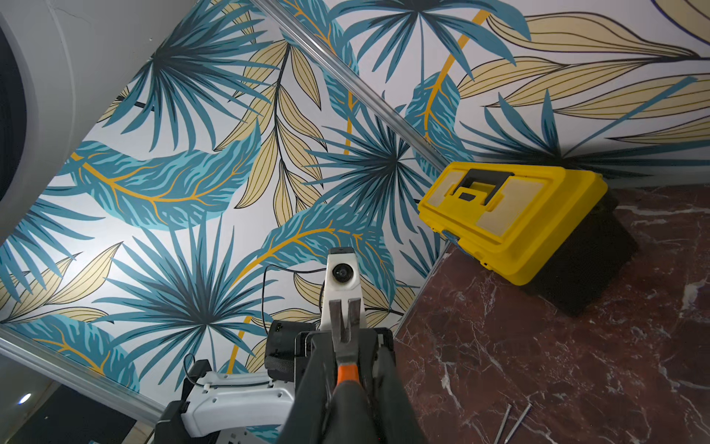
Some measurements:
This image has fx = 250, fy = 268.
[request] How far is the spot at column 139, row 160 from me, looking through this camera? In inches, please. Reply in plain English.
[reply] Maybe 24.7 in.
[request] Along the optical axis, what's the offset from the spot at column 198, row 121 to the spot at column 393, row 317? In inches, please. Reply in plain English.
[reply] That's about 6.6 in.
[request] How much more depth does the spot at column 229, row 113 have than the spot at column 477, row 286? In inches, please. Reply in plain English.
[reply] About 3.5 in further away.
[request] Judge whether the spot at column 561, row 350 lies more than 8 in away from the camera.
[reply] yes
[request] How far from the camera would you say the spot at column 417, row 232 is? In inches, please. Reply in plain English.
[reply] About 32.4 in from the camera.
